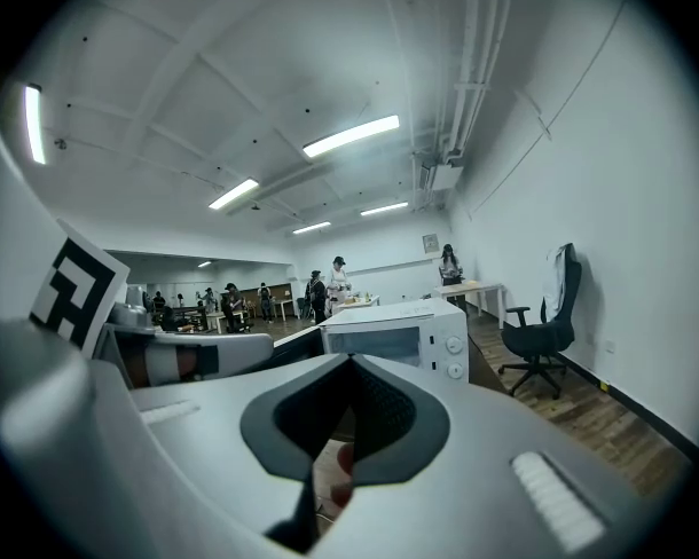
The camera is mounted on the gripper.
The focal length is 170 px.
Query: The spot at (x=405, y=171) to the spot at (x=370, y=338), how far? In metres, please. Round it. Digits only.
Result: 3.91
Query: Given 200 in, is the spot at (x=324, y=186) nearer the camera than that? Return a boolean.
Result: true
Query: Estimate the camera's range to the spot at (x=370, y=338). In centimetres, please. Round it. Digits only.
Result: 75
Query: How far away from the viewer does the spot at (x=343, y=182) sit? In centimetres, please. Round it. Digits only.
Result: 368
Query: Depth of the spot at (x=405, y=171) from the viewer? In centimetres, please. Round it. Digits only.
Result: 336
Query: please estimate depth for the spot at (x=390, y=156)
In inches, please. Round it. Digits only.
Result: 114
